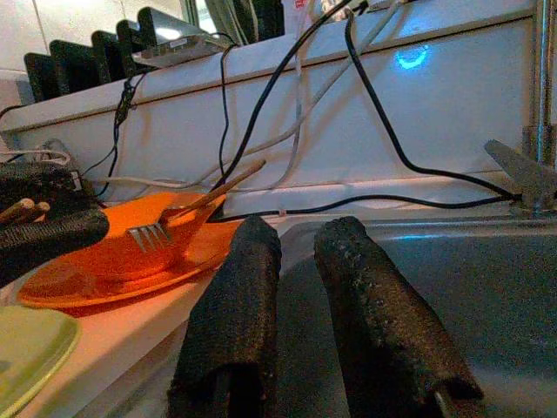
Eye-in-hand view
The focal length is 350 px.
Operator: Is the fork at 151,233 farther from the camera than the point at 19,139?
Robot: no
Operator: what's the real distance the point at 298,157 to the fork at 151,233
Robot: 25.4 centimetres
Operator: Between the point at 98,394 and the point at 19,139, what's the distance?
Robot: 72.1 centimetres
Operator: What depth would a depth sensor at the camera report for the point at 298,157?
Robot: 47.4 centimetres
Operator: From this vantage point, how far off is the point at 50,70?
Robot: 70.1 centimetres
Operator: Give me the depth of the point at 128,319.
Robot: 25.9 centimetres
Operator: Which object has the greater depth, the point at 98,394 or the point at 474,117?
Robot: the point at 474,117
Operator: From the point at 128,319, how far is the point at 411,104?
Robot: 36.1 centimetres
